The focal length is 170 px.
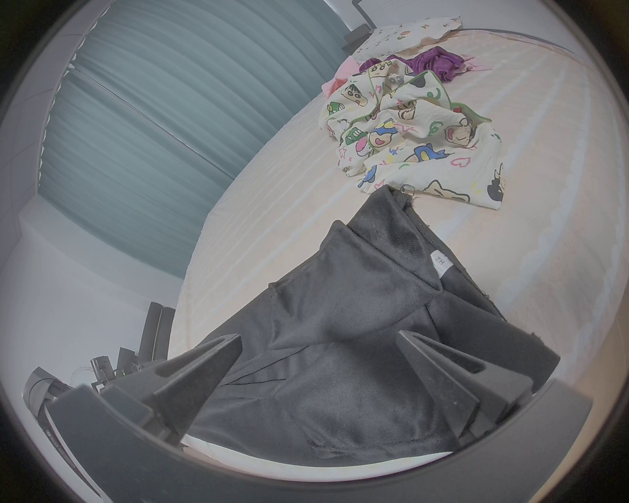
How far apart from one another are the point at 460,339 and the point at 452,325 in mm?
11

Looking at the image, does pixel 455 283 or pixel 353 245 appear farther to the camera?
pixel 353 245

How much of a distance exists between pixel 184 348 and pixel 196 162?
59.46 inches

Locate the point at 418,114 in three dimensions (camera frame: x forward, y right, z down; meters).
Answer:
(0.130, 0.110, -0.145)

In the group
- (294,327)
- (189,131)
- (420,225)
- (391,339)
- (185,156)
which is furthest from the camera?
(185,156)

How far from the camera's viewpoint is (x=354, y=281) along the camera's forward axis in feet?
0.50

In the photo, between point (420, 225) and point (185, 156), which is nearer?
point (420, 225)

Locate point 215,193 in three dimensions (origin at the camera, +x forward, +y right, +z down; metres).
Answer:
(1.474, -0.969, -0.574)

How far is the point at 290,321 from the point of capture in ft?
0.60

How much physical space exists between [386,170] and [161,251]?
96.46 inches

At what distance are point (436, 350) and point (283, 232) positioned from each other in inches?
11.02

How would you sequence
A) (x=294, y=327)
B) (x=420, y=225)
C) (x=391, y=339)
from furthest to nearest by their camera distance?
(x=294, y=327) > (x=420, y=225) > (x=391, y=339)

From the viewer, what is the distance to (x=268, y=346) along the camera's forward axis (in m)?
0.18

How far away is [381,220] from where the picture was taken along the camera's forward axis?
0.16m

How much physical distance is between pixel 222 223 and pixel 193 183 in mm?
1116

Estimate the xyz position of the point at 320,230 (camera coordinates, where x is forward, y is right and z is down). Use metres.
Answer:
(0.240, 0.009, -0.031)

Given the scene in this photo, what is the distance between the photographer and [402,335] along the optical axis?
0.08 m

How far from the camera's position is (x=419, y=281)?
97 mm

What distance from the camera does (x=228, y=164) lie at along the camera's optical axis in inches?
52.24

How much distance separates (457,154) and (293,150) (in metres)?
0.50

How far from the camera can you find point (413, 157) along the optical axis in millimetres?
157

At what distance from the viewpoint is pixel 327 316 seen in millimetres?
152

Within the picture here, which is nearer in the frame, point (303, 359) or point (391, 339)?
point (391, 339)
